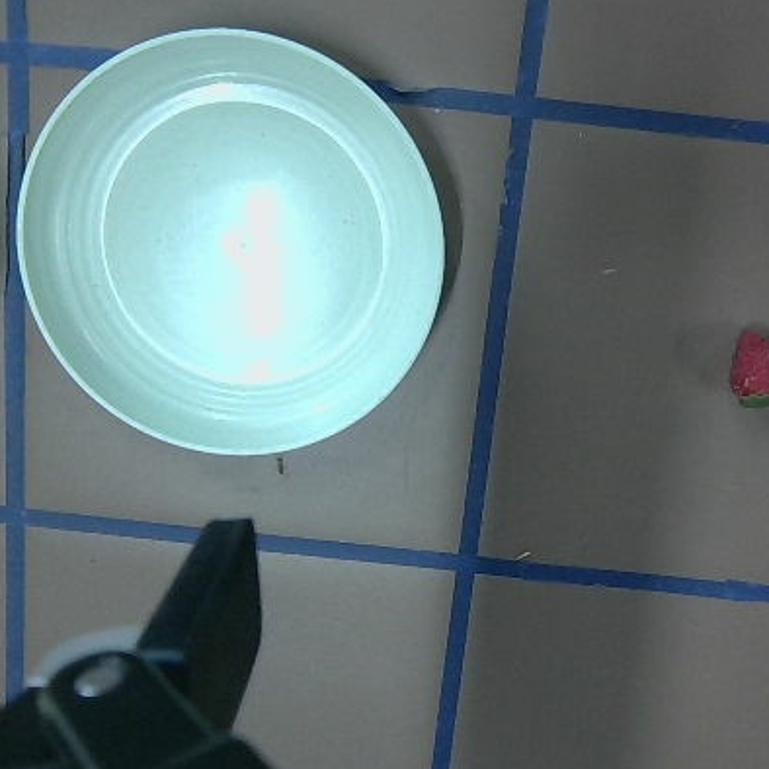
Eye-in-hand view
**Question:** If I add a logo on one half, which half makes it overlap the part of the pale mint plate at 229,235, left or right?
**Answer:** left

**Question:** Going to the red strawberry at 764,367 and then back again, does the gripper move rightward first, in the camera's view?
**Answer:** yes

